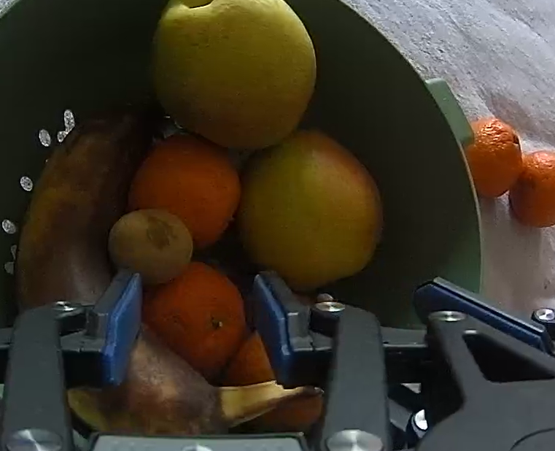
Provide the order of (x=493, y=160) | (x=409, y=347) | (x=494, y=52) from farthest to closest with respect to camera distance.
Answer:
(x=494, y=52) → (x=493, y=160) → (x=409, y=347)

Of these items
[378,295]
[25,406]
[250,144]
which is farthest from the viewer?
[378,295]

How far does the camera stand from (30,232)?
174 millimetres

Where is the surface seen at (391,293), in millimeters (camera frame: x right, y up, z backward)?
(47, -28, -223)

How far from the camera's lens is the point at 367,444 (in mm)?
68

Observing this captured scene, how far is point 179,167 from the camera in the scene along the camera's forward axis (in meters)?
0.19

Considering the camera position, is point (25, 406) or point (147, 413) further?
point (147, 413)

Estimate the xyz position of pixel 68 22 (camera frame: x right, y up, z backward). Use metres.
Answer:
(-0.071, 0.069, -0.167)

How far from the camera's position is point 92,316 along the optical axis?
0.11 m

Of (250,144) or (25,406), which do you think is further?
(250,144)

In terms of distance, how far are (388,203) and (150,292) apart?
0.11 metres

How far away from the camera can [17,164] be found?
0.578ft

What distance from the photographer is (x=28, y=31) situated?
0.15m

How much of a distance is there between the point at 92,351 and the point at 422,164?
0.16 meters

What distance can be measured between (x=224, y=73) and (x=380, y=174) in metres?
0.09

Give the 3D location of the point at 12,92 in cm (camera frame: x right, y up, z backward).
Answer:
(-8.6, 4.2, -15.8)

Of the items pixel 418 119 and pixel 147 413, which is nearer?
pixel 147 413

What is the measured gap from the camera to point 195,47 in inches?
6.76

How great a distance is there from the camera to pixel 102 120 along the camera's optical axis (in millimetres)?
199

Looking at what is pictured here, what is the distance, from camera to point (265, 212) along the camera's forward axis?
0.676 feet

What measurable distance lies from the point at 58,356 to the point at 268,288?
2.41 inches

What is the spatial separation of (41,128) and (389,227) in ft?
0.48

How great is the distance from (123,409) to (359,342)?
80mm
